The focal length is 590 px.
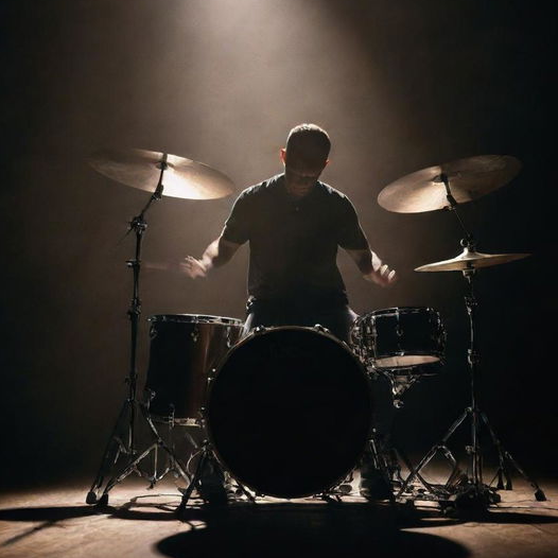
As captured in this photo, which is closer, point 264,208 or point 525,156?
point 264,208

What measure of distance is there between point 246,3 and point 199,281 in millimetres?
2419

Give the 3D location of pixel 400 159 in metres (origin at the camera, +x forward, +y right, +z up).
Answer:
(4.78, 0.99, 0.98)

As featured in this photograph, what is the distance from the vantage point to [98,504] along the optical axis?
3002 millimetres

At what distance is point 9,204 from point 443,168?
336cm

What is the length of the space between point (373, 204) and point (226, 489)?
263cm

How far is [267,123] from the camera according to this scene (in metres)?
4.89

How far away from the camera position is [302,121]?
492 cm

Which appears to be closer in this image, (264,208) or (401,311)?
(401,311)

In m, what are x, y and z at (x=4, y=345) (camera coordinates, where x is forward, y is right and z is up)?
(4.62, -2.09, -0.50)

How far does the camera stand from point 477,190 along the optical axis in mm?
3313

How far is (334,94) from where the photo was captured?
4.90 m

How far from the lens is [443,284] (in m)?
4.68

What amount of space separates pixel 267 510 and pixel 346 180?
9.21 feet

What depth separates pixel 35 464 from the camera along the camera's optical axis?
172 inches

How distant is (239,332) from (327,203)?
3.27ft

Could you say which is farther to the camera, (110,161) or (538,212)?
(538,212)

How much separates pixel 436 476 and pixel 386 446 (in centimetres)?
102

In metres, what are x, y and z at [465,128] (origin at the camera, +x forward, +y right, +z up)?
(4.71, 1.51, 1.22)

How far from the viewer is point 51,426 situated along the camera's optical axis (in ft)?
15.1

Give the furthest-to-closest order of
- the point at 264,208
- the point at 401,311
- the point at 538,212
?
1. the point at 538,212
2. the point at 264,208
3. the point at 401,311

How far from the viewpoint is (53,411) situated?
462cm

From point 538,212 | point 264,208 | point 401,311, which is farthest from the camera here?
point 538,212
